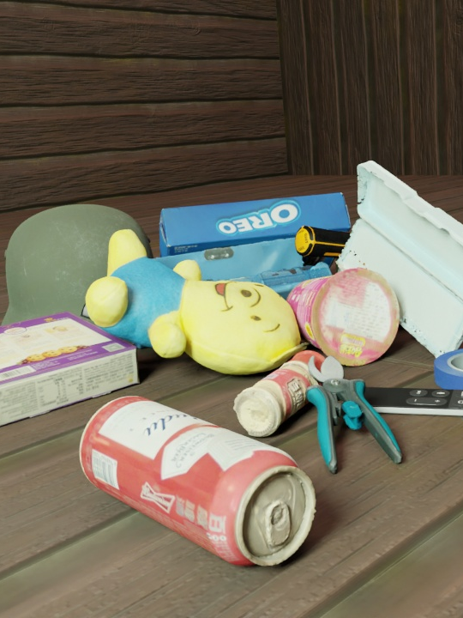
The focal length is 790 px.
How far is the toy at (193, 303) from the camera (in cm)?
77.8
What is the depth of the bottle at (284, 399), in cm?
65.5
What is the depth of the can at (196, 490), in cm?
48.1
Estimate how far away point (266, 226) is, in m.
1.038
